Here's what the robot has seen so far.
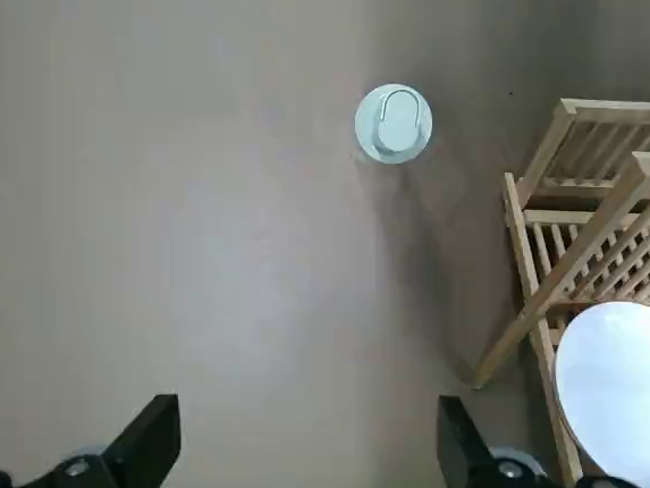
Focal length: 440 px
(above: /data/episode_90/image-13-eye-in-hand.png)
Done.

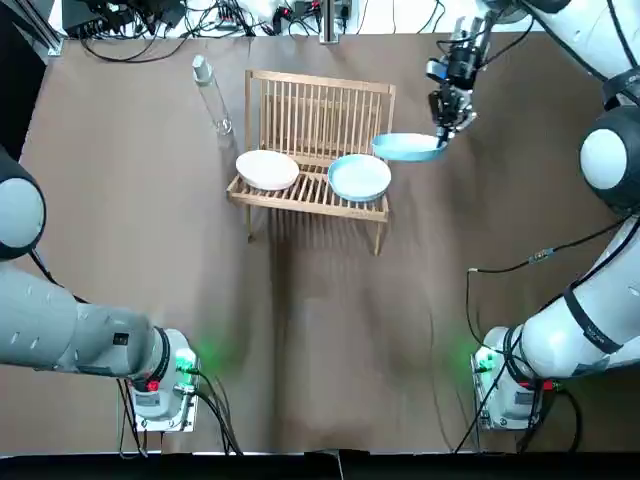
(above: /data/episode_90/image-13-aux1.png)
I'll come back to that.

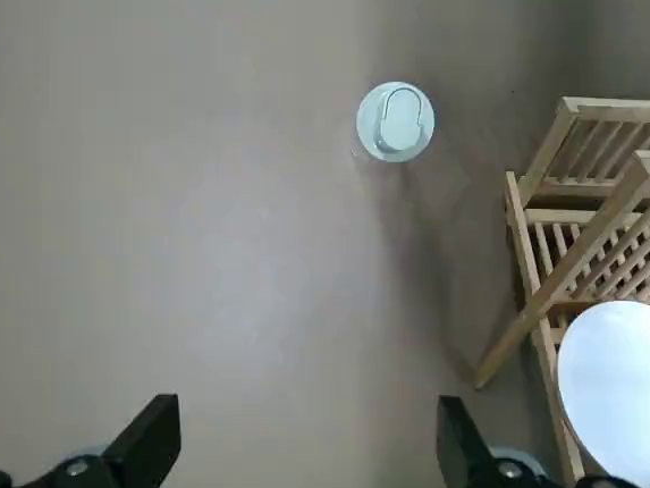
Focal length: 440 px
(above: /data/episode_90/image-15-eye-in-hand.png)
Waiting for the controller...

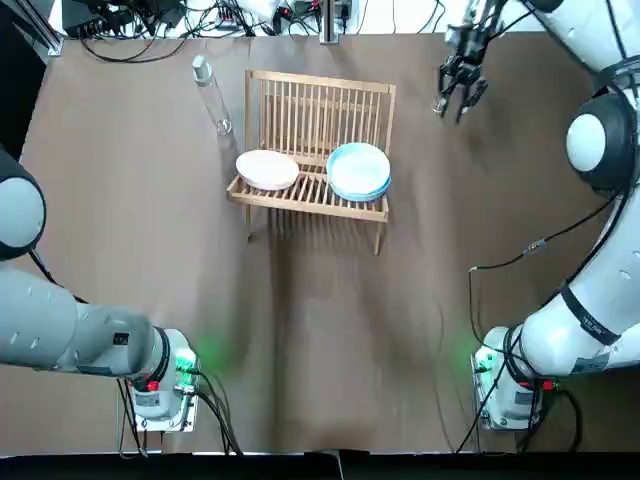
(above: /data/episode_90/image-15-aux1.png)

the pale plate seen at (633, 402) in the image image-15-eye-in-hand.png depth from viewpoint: 41cm
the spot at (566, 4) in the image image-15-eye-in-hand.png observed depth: 52cm
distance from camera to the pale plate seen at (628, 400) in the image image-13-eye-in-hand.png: 42cm
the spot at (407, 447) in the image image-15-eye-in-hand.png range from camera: 63cm
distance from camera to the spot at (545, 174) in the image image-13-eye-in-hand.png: 50cm
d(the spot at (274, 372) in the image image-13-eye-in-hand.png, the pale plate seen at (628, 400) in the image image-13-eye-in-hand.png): 42cm
